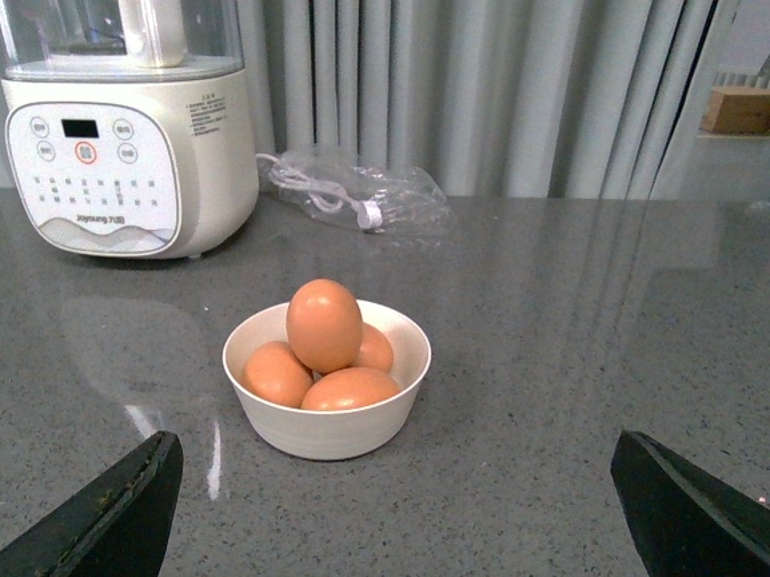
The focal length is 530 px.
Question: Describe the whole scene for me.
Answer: A white bowl holding brown eggs sits on a dark speckled tabletop, with the dark tips of a gripper showing at the lower corners. Behind it are a white kitchen appliance with a control panel and a clear plastic bag with a white cord inside. Pale curtains hang in the background, and a small brown box is off to the right.

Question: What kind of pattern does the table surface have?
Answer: Fine speckles

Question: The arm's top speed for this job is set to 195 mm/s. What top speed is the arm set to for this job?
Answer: 195 mm/s

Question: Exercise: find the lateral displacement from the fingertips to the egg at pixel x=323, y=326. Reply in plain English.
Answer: 1.9cm left or so.

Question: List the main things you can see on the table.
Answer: A bowl of eggs, a white kitchen appliance, and a clear plastic bag with a white cord

